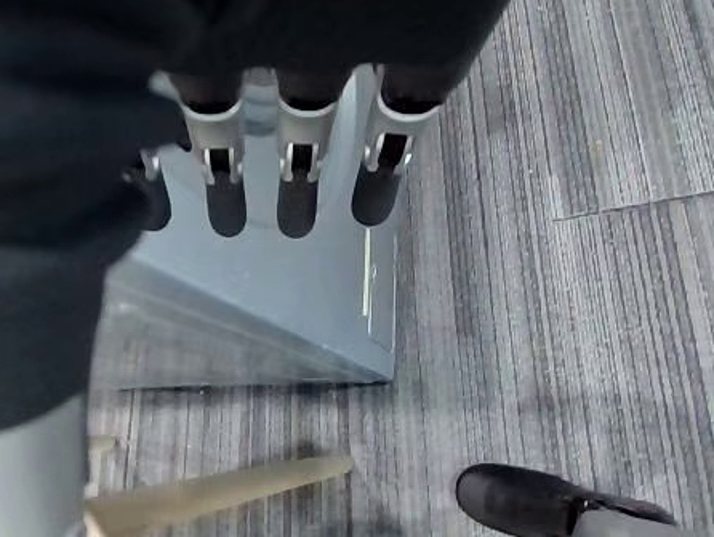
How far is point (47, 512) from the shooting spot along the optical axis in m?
0.067

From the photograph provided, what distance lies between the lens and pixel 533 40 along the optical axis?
665 millimetres

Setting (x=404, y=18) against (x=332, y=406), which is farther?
(x=332, y=406)

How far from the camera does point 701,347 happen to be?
1.705 ft

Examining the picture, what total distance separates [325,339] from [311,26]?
301 mm

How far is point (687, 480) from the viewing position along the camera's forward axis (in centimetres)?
48.5

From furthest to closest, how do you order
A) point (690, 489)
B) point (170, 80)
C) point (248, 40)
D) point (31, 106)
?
point (690, 489) > point (170, 80) > point (248, 40) > point (31, 106)

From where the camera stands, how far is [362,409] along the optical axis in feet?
1.878

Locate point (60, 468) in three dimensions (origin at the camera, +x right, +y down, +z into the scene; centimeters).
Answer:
(-4.4, 3.0, 6.7)

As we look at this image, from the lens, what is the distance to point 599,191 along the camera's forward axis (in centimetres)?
58.7

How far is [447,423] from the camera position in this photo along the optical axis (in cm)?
54.5

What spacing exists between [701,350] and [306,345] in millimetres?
400

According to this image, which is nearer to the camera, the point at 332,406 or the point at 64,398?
the point at 64,398

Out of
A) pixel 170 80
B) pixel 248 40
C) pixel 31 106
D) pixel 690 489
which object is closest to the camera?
pixel 31 106

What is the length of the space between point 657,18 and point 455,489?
0.559m

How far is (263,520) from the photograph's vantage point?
1.860 ft

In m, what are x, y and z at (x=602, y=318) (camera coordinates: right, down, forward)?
(0.246, 0.053, 0.545)

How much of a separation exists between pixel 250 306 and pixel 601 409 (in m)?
0.409

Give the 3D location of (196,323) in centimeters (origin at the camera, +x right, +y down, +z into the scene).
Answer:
(-8.9, 3.0, 26.7)

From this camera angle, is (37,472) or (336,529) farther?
(336,529)

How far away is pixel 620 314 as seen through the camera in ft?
1.780

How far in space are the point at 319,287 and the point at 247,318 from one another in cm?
9.3
